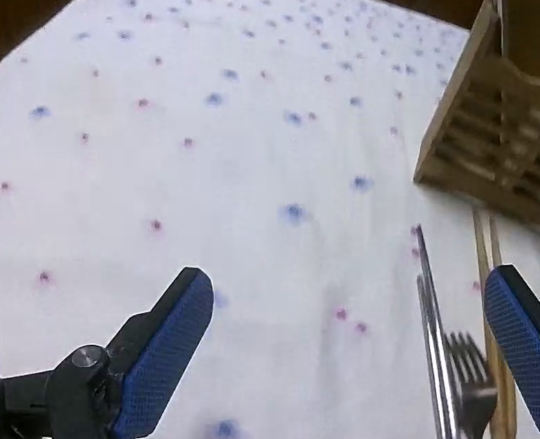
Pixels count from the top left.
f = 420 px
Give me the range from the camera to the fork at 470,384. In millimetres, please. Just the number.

204

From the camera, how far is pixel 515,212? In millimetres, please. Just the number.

286

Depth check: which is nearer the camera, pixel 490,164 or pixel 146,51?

pixel 490,164

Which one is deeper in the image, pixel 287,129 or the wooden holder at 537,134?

pixel 287,129

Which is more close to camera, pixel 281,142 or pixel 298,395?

pixel 298,395

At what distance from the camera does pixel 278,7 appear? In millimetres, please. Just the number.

439

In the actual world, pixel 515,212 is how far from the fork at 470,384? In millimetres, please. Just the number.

149

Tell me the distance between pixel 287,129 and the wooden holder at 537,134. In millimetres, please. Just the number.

179

